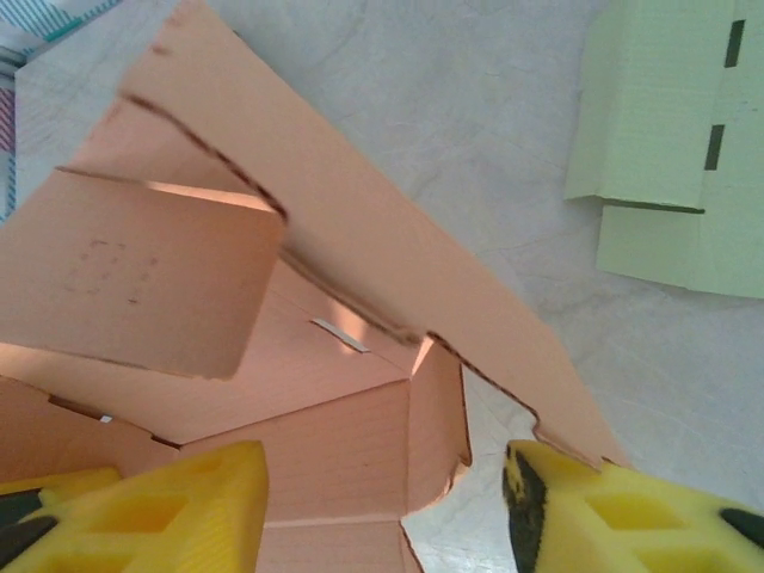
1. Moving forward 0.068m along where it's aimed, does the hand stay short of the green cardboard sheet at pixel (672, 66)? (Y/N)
Y
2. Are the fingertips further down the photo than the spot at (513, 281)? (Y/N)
Y
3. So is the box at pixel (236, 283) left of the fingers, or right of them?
left
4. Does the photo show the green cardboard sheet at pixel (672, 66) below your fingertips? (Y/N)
N
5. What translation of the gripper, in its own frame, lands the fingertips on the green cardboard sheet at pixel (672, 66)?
right by 13.1cm, up by 7.0cm and forward by 16.4cm
